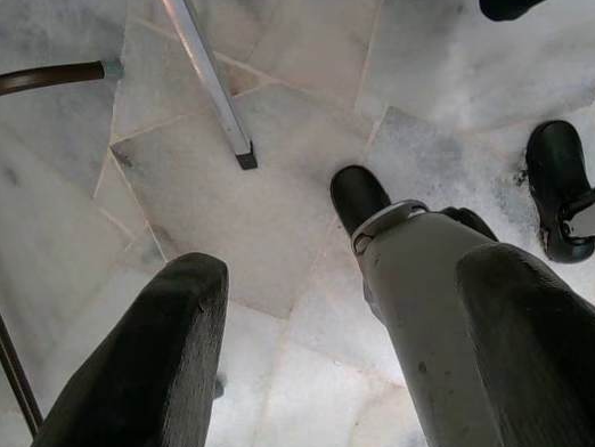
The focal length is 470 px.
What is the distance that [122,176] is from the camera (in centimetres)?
62.9

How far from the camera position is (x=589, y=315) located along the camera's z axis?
7.0cm

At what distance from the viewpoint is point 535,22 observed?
22.77 inches

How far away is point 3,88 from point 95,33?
0.139 metres

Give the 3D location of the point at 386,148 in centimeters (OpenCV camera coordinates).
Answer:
(11.9, -9.9, 60.9)

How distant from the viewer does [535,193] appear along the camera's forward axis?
0.605 metres

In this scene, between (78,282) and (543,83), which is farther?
(78,282)

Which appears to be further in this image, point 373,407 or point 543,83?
point 373,407

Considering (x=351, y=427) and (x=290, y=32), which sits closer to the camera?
(x=290, y=32)

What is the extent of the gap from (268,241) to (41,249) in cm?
31.9

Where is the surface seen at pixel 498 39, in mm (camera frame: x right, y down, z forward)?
(257, -235, 583)

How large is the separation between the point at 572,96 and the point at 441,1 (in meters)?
0.211

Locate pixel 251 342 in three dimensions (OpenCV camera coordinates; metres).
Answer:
(-0.066, 0.171, 0.656)

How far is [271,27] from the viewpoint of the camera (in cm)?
59.0

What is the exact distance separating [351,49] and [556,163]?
301 millimetres

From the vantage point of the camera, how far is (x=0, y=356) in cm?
53.9

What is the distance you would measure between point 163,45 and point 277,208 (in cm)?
25.4

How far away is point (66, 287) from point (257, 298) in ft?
0.892

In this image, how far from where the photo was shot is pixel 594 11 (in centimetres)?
57.5

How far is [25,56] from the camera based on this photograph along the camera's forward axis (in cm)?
61.0

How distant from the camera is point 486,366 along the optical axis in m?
0.089
